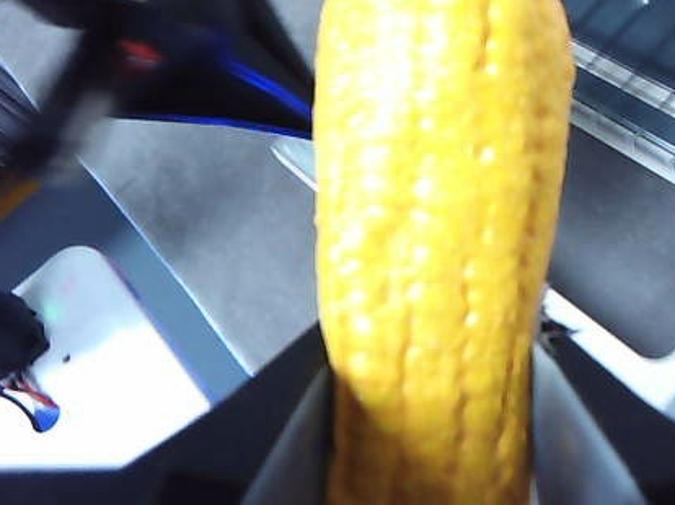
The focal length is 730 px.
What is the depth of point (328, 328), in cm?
10.7
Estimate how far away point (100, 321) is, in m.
0.49
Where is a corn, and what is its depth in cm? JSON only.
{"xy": [445, 70], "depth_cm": 9.7}
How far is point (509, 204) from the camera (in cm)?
10.0
